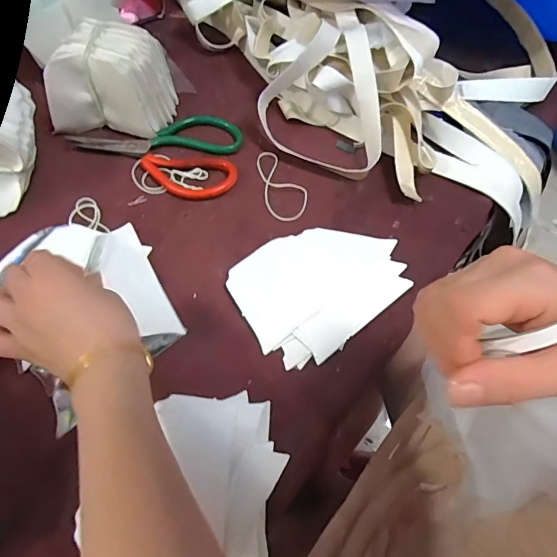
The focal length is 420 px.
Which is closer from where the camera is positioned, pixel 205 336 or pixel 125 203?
pixel 205 336

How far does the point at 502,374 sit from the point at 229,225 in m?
0.30

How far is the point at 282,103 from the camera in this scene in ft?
1.66

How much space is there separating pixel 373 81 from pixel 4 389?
0.46m

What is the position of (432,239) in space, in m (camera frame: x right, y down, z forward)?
(0.162, -0.041, 0.438)

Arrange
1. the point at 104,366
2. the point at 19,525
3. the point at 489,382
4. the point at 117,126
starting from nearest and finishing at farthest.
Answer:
the point at 489,382
the point at 104,366
the point at 19,525
the point at 117,126

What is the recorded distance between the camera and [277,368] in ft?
1.18

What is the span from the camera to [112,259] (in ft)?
1.25

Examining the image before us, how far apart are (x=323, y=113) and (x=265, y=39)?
123 millimetres

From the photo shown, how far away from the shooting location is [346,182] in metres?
0.47

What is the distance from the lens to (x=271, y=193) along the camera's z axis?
0.45 metres

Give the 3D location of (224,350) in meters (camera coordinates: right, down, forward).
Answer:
(-0.047, 0.063, 0.366)

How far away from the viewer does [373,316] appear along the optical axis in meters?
0.39

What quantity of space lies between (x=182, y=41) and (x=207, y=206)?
0.940ft

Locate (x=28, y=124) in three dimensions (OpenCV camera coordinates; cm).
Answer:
(-23.5, -14.5, 39.2)

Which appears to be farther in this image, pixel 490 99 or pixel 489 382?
pixel 490 99

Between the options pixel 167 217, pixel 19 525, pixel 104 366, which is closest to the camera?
pixel 104 366

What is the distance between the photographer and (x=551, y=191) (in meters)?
1.34

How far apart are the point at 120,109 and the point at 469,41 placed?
1.535 feet

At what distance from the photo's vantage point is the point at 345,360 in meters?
0.37

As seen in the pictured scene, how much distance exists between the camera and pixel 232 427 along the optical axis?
33.0 cm

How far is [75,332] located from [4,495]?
12.9 centimetres

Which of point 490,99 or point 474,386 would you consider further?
point 490,99
